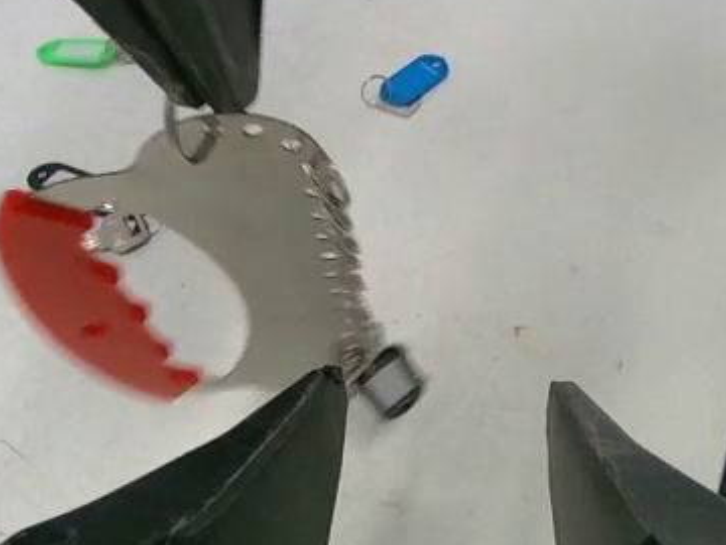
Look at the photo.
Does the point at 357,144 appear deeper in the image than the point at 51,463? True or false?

True

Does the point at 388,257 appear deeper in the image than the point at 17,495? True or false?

True

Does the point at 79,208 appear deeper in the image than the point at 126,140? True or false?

False

